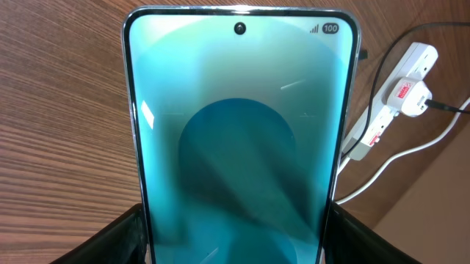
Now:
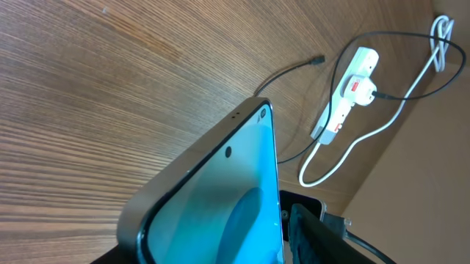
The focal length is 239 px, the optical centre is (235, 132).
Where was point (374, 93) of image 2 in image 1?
[427, 102]
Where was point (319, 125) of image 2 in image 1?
[351, 136]
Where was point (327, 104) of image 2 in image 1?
[365, 112]
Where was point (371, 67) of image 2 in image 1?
[426, 68]
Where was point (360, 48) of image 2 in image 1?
[414, 44]
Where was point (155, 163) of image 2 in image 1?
hidden
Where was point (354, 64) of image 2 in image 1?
[404, 64]
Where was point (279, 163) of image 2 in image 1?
hidden
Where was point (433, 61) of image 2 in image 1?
out of view
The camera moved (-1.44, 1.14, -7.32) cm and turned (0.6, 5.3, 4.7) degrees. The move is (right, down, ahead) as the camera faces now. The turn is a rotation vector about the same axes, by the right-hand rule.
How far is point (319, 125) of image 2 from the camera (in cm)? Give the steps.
Match in image 1: (351, 136)
Lens distortion: small
Corrected for the turn = (351, 136) rotated by (-0.6, -5.3, -4.7) degrees = (325, 130)
Disparity in x = 325 - 319 = 6 px, too small to triangulate
Estimated depth ≈ 48.7 cm
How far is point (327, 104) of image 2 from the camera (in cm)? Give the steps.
Match in image 1: (365, 112)
Lens distortion: small
Corrected for the turn = (365, 112) rotated by (-0.6, -5.3, -4.7) degrees = (336, 106)
Disparity in x = 336 - 327 = 9 px, too small to triangulate
Estimated depth ≈ 48.6 cm
